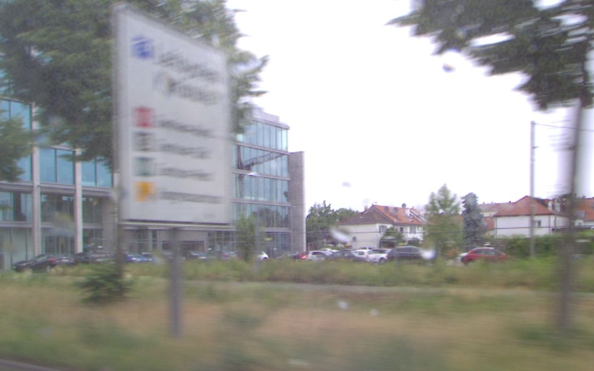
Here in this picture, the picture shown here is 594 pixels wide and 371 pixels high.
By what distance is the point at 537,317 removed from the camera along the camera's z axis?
30.9ft

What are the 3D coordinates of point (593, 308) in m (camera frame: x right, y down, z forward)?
(5.95, 2.36, 10.50)

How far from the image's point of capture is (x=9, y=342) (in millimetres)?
8174

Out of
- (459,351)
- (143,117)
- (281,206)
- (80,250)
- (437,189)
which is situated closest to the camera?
(459,351)

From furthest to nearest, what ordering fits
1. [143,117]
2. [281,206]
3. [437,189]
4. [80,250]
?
[281,206] > [80,250] > [437,189] > [143,117]

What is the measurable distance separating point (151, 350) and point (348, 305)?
20.4 feet

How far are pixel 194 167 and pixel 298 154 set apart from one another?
7089 cm

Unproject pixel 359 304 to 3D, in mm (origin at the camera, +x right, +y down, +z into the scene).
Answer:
(1502, 2755, 12811)

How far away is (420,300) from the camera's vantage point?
12.6m

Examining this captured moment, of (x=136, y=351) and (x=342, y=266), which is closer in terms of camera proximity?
(x=136, y=351)

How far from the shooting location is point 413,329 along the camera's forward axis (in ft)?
31.3

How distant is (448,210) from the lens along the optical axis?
36977 millimetres

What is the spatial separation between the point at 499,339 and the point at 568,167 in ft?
8.80

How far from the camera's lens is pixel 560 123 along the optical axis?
7905 millimetres

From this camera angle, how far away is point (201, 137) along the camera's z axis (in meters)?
9.16

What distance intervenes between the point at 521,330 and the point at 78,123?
37.7ft

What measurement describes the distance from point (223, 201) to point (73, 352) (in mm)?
3347

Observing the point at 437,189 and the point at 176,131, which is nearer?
the point at 176,131

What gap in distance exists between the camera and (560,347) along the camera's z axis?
721cm

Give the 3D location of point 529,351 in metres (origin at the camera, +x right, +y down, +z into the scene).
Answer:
(2.99, 2.05, 6.70)

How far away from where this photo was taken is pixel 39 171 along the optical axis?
163 ft

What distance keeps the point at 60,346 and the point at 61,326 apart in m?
2.11

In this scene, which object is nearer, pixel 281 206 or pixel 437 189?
pixel 437 189
